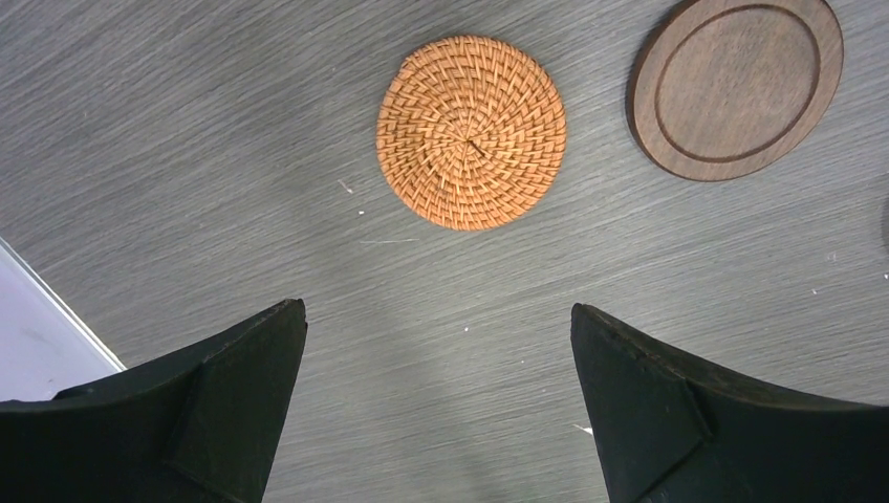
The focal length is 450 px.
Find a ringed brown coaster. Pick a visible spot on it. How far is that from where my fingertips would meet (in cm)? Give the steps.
Where the fingertips would meet: at (436, 309), depth ≈ 14.9 cm
Ringed brown coaster: at (471, 125), depth ≈ 23.1 cm
Forward = object depth − fingertip depth = 23.1 − 14.9 = 8.2 cm
Right of the fingertips ≈ 1.6 cm
Down from the fingertips ≈ -8.4 cm
Total distance = √(forward² + right² + down²) = √(8.2² + 1.6² + (-8.4)²) = 11.8 cm
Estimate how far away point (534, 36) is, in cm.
21.2
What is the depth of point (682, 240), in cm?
25.3
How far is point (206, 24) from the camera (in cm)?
22.6
